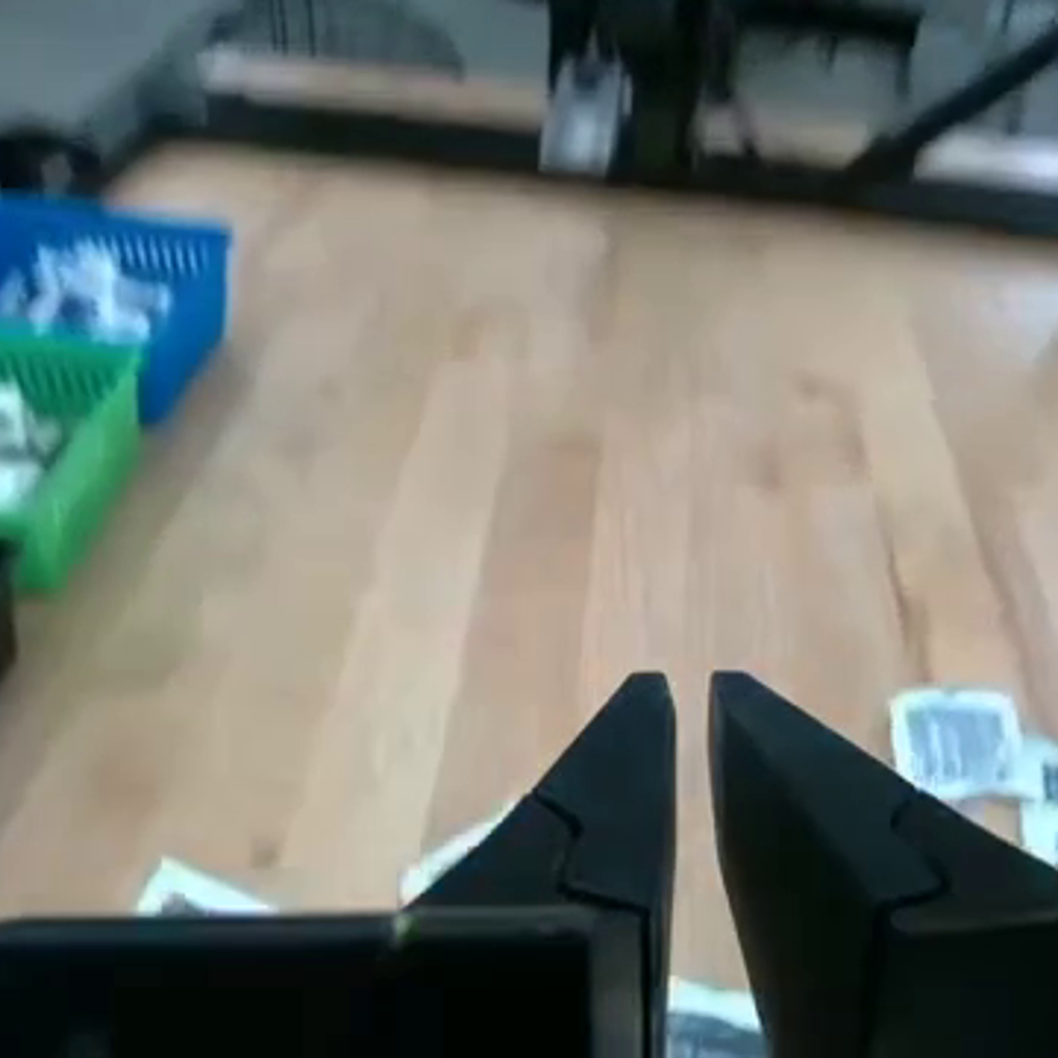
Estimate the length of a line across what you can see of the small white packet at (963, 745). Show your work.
Physical span ~ 5.0 cm
Edges: (894, 745), (1021, 745)
Span in pixels = 1021 - 894 = 127 px
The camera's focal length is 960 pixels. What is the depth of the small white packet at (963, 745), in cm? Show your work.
Depth = focal length * physical span / span in pixels = 960 * 5.0 / 127 = 37.8 cm
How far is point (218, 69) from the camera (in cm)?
76.6
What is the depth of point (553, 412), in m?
0.502
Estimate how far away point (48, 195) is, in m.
0.608
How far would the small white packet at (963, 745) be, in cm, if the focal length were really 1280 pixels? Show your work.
Depth = focal length * physical span / span in pixels = 1280 * 5.0 / 127 = 50.4 cm
